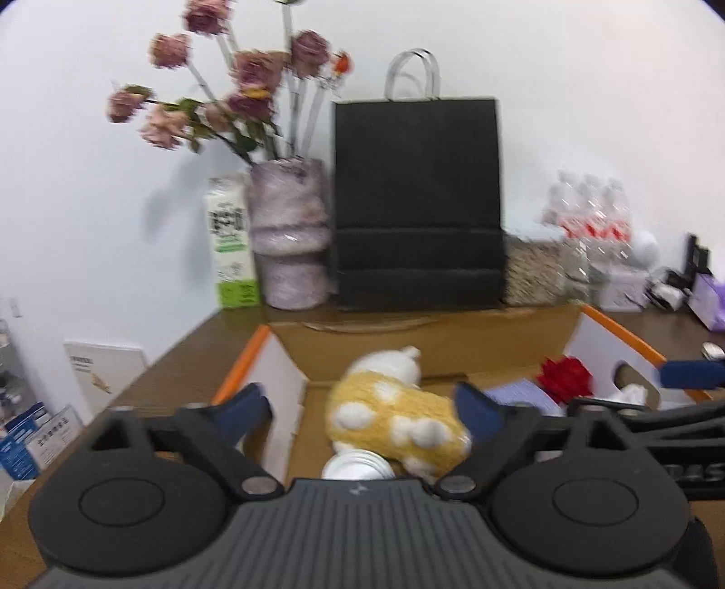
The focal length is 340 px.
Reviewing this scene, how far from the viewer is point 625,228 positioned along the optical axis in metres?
0.491

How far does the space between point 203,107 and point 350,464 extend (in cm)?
55.5

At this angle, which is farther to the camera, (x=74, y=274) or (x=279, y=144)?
(x=74, y=274)

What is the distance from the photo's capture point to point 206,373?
36.4cm

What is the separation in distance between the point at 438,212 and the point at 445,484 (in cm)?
45.8

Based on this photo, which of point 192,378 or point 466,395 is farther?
point 192,378

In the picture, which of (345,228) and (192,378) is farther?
(345,228)

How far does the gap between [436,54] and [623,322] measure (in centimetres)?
55.7

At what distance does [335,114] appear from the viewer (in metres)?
0.452

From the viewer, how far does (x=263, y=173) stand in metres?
0.471

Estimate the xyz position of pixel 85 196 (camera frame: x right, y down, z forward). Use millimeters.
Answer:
(-729, -282, 644)

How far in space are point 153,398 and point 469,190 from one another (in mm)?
490

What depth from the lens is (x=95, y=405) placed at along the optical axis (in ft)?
2.900

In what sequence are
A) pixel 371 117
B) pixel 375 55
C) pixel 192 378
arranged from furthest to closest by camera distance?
pixel 375 55, pixel 371 117, pixel 192 378

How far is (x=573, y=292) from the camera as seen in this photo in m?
0.472

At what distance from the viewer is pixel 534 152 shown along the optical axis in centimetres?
51.8

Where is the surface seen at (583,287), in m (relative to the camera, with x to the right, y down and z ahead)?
(0.362, -0.026, 0.462)

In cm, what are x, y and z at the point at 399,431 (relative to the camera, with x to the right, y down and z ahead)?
(2.5, 8.1, 20.3)

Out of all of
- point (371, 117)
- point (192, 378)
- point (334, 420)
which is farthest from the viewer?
point (371, 117)

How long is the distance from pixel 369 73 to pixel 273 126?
0.228m

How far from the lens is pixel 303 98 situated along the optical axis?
1.730 ft

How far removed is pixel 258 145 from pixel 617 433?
21.07 inches

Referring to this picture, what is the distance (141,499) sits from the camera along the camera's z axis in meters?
0.046
